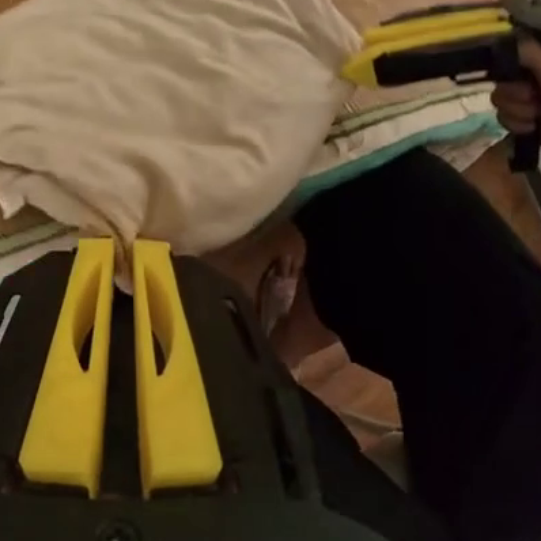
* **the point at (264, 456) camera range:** 6.9 cm
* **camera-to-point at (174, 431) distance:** 6.8 cm
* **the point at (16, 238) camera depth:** 18.5 cm
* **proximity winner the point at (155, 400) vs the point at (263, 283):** the point at (155, 400)
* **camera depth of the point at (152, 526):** 4.9 cm
